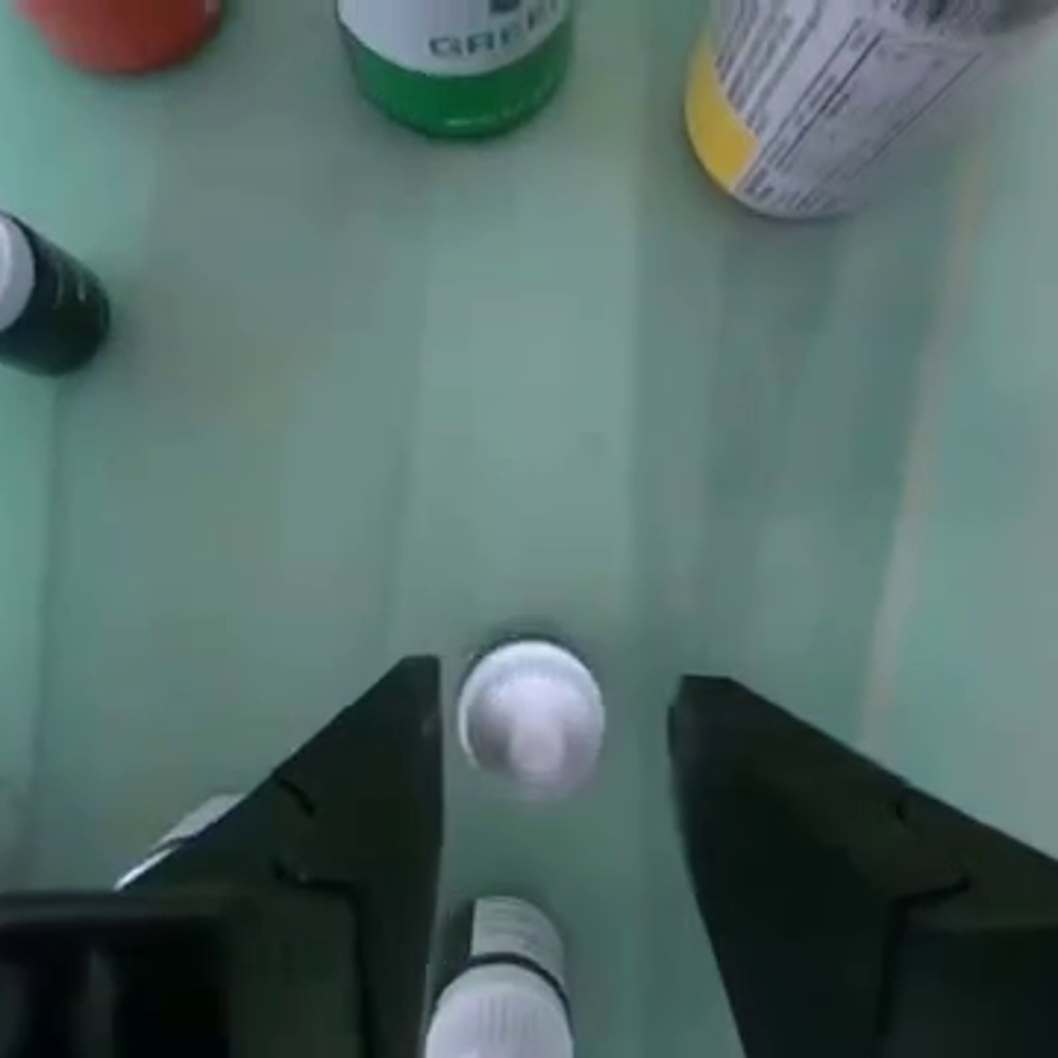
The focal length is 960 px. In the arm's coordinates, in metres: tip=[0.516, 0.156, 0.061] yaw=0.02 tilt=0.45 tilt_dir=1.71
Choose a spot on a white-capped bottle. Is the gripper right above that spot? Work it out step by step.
White-capped bottle: pixel (533, 709)
Going straight down, the gripper lands at: (568, 703)
Gap right in the image ≈ -0.004 m
Gap up in the image ≈ 0.000 m
Image right, in the arm's axes = (cos(yaw), sin(yaw)) = (cos(0.02), sin(0.02)) = (1.000, 0.020)
Image up, in the arm's axes = (-sin(yaw), cos(yaw)) = (-0.020, 1.000)
Move = gap right × image right + gap up × image up = -0.004 × (1.000, 0.020) + 0.000 × (-0.020, 1.000) = (-0.004, 0.000) m
Goal = tip + move = (0.516, 0.156) + (-0.004, 0.000) = (0.512, 0.156) m
Distance to move = √((-0.004)² + 0.000²) = 0.004 m
Lined up (within 0.02 m)? 0.004 < 0.02, so yes
